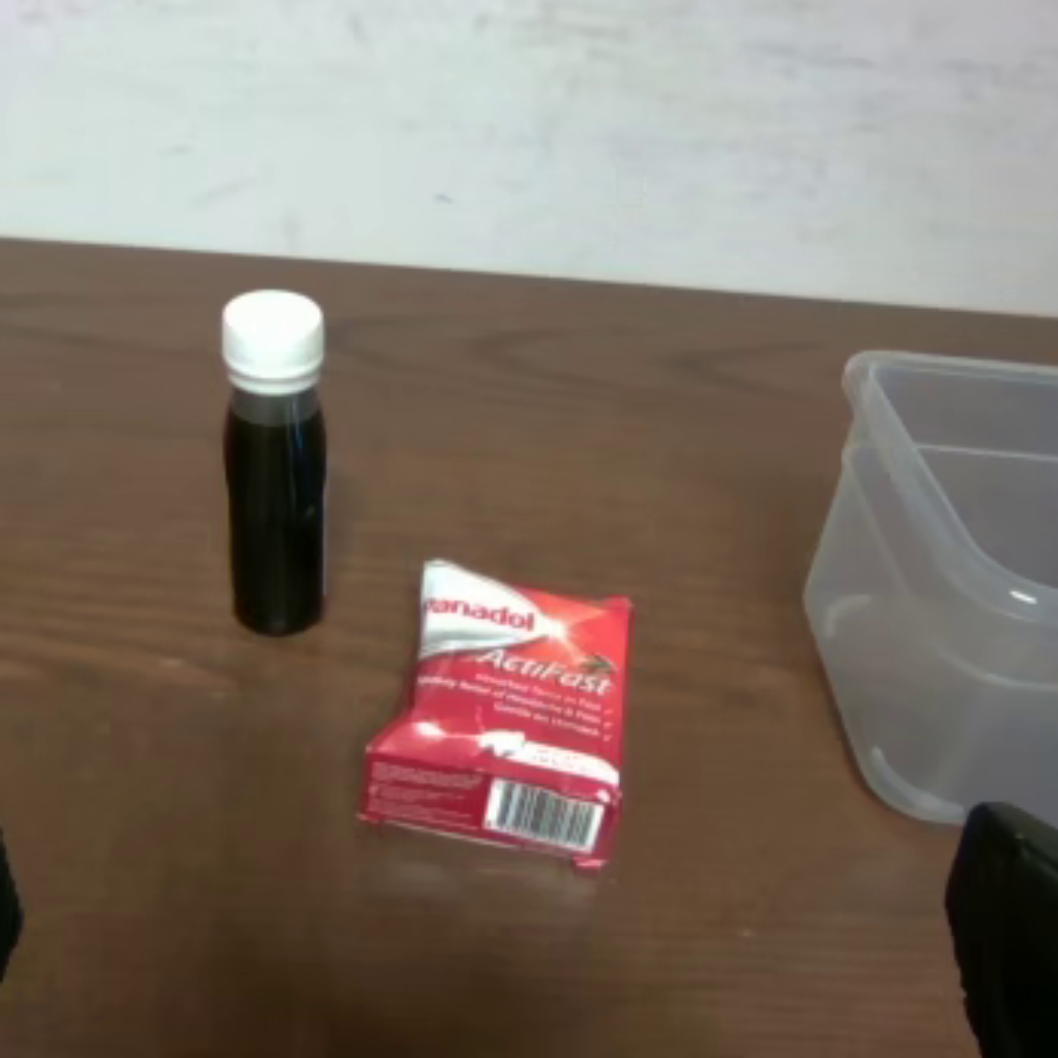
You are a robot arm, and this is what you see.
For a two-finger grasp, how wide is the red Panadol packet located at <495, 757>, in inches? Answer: 2.3 in.
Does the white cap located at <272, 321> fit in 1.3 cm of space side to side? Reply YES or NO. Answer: NO.
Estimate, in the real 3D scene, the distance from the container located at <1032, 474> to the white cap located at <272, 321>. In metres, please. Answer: 0.257 m.
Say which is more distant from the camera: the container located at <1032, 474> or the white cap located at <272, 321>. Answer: The container.
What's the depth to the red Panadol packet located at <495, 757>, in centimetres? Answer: 26.7 cm.
